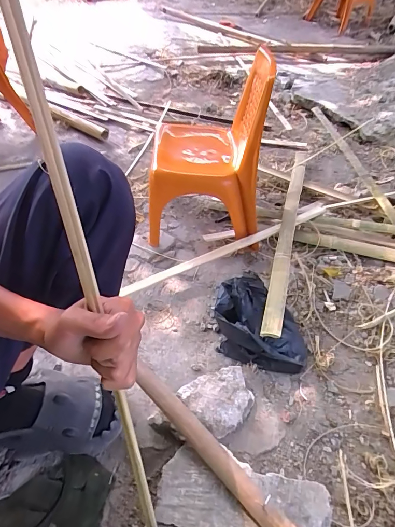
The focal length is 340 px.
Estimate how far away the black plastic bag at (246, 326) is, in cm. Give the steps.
Edges: (257, 275), (258, 367)
True size: about 19.6 cm
Size in pixels = sqrt((258 - 257)^2 + (367 - 275)^2) = 92 px
Depth = focal length * true size / size in pixels = 340 * 19.6 / 92 = 72.4 cm
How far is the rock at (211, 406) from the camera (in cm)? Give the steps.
Edges: (198, 376), (241, 423)
True size: about 11.7 cm
Size in pixels = sqrt((241 - 198)^2 + (423 - 376)^2) = 64 px
Depth = focal length * true size / size in pixels = 340 * 11.7 / 64 = 62.2 cm
